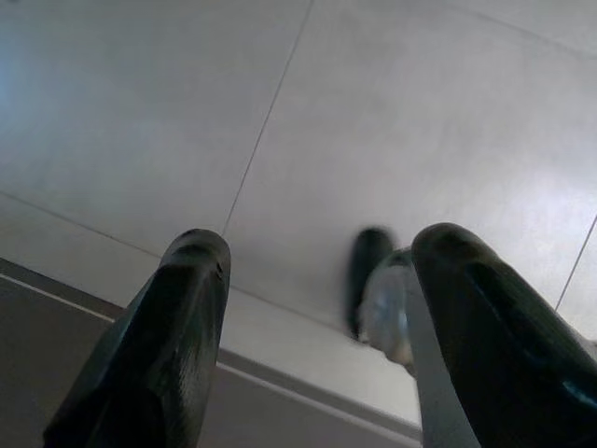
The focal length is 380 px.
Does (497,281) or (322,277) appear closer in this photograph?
(497,281)

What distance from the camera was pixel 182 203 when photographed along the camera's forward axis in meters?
0.63

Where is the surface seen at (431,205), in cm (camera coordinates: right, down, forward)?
(20.9, -2.8, 61.0)

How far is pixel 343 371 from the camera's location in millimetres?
628

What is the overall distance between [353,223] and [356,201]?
1.45 inches

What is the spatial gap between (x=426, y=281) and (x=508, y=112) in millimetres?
608

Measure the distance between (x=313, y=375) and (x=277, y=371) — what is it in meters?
0.06

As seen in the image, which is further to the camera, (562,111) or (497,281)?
(562,111)

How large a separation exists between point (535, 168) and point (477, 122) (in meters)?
0.12

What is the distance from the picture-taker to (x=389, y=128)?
0.60 m

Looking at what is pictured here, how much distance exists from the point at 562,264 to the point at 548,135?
206mm

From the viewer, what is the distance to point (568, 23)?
0.59m

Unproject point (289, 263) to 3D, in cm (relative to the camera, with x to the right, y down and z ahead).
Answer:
(-1.9, 6.7, 62.9)

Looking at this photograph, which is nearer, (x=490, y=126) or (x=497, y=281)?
(x=497, y=281)

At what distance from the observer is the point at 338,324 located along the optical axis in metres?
0.63

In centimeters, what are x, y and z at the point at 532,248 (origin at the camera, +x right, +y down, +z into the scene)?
(37.0, 4.1, 60.7)

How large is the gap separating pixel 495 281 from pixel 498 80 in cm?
63.3

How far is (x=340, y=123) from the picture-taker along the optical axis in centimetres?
60.4

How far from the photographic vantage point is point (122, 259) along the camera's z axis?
658mm

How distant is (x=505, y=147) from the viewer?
0.60 meters

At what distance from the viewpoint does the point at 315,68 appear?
0.60m
